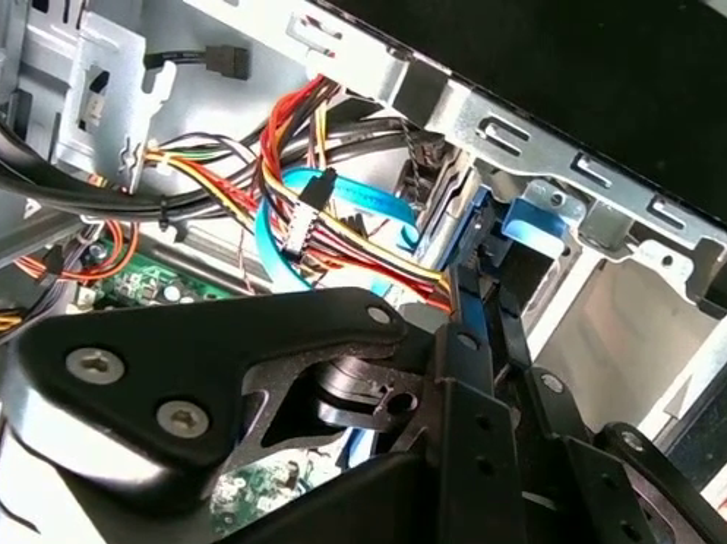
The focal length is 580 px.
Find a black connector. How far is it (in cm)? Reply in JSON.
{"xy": [230, 62], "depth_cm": 27.1}
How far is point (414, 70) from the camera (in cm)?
12.7
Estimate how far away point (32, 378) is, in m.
0.07
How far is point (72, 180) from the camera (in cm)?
22.8
